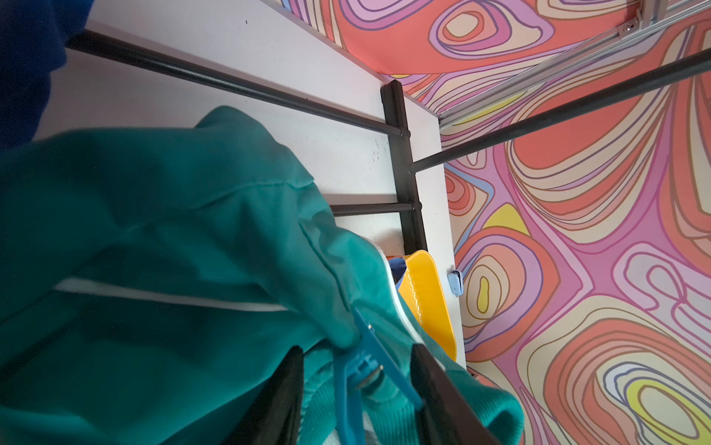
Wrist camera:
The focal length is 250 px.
Is point 407,359 nearer than 7 cm to the camera or not?
A) No
B) Yes
A)
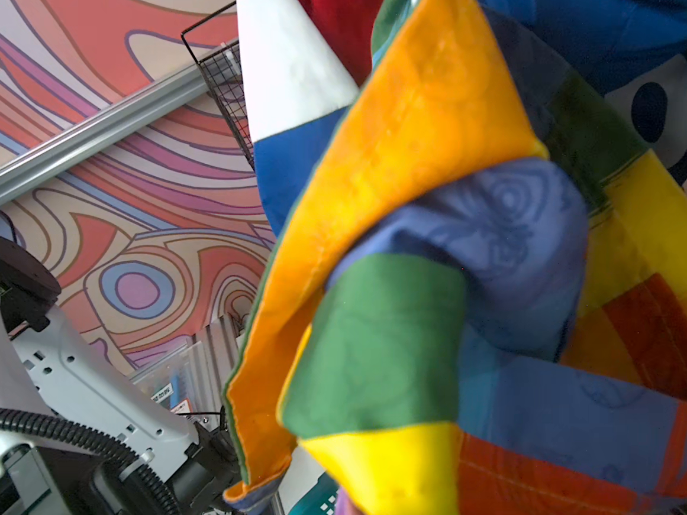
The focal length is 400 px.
Is point 12,45 nearer than 25 cm to the camera or not?
A) No
B) Yes
A)
